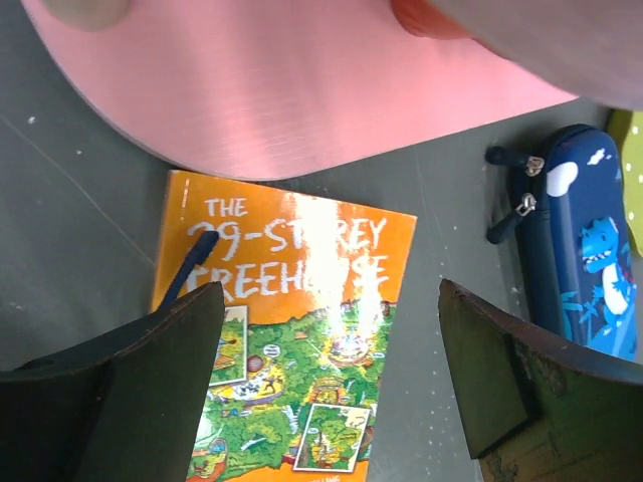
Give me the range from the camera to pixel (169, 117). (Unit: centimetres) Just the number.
16.3
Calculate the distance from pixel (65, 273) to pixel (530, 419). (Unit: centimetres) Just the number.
18.7
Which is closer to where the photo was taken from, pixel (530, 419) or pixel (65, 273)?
pixel (530, 419)
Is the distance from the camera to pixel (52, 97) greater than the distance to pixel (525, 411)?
yes
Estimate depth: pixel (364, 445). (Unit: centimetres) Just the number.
23.0
